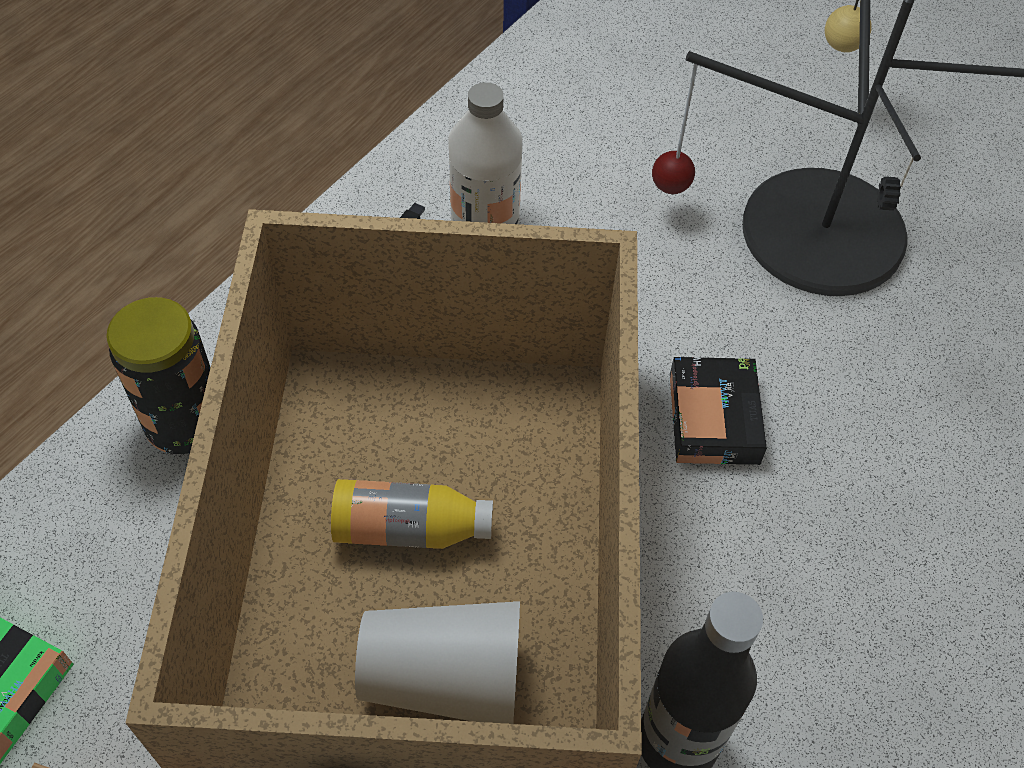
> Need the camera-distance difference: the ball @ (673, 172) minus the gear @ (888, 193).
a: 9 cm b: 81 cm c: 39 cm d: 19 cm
d
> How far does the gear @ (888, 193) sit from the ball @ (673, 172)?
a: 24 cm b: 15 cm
a
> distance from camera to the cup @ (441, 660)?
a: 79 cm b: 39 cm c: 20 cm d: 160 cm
a
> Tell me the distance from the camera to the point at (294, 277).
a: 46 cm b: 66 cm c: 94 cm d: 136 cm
c
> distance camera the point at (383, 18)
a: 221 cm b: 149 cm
a
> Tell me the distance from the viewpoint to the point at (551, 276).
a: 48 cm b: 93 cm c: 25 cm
b
